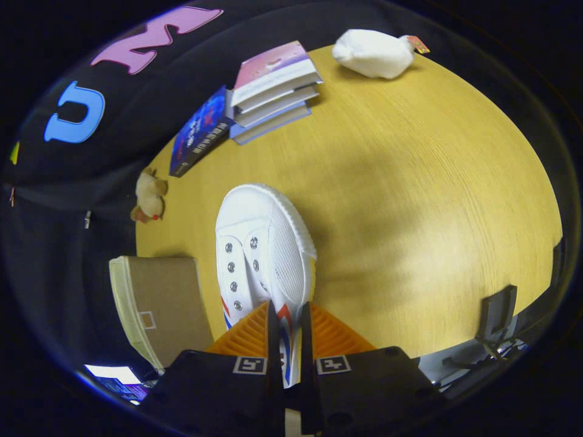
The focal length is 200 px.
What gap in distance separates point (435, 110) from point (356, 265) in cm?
28.3

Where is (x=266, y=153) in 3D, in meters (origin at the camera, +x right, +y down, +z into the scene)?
(-0.045, -0.134, 0.336)

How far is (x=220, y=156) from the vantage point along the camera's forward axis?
40.4 centimetres

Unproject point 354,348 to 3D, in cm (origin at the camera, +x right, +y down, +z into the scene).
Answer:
(3.1, 7.2, 7.3)

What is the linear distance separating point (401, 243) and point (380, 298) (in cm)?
8.0

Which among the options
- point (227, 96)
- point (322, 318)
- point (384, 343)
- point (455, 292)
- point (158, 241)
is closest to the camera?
point (322, 318)

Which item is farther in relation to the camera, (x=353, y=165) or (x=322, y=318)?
(x=353, y=165)

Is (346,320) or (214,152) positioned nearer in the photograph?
(346,320)

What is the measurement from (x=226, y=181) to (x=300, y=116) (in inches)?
7.88

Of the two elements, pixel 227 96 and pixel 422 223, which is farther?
pixel 227 96

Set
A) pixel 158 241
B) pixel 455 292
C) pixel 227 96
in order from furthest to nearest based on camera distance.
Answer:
pixel 158 241 > pixel 227 96 > pixel 455 292

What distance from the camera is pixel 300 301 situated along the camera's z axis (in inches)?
4.97

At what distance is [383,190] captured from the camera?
224mm

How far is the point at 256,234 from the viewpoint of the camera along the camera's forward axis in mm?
140

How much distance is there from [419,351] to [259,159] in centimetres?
42.9

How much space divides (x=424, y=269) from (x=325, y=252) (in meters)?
0.13

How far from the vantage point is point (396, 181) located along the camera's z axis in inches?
8.53

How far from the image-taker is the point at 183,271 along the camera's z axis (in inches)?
13.79

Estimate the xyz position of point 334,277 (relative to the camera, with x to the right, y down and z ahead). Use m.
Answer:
(0.056, 0.086, 0.240)

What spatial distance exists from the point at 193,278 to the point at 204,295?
49 mm

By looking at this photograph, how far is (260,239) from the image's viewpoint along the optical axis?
137mm

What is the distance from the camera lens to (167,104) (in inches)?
18.71

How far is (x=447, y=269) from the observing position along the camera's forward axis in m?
0.17
